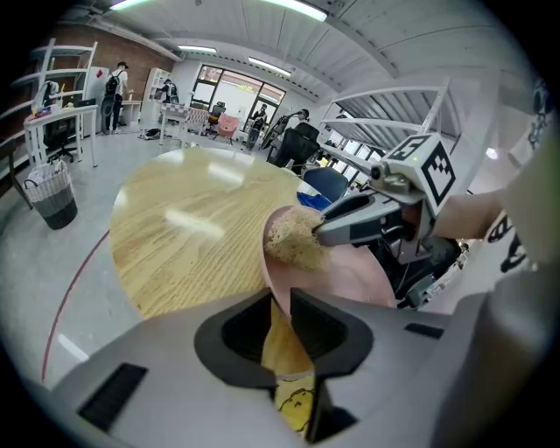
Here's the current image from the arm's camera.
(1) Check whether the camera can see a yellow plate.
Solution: Nope
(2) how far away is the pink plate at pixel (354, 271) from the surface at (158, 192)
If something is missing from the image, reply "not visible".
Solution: Best guess: 35.7 centimetres.
